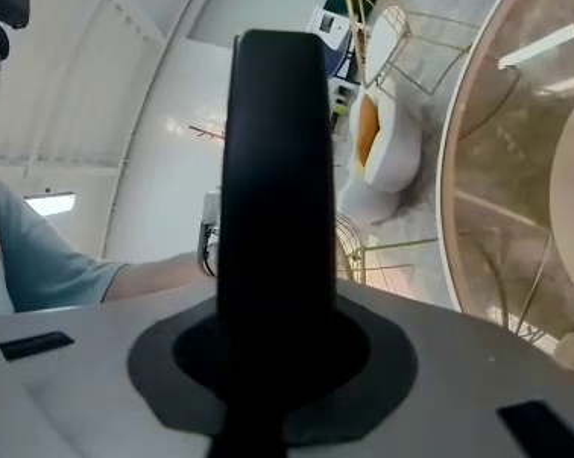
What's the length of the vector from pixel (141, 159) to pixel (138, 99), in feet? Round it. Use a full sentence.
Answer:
The Euclidean distance from pixel (141, 159) to pixel (138, 99) measures 3 ft.
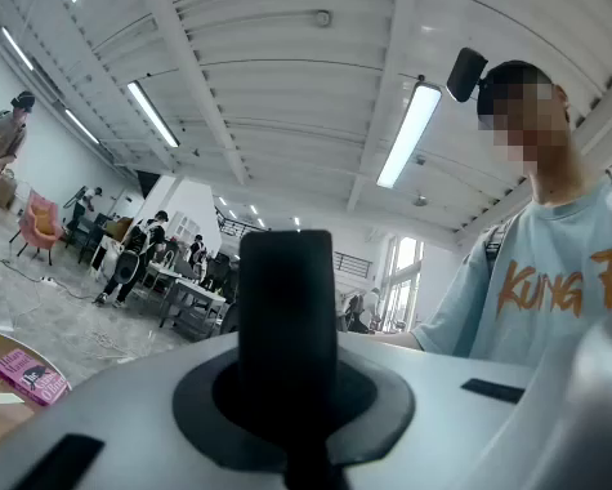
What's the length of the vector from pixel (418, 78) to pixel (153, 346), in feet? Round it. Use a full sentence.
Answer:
The Euclidean distance from pixel (418, 78) to pixel (153, 346) measures 14 ft.
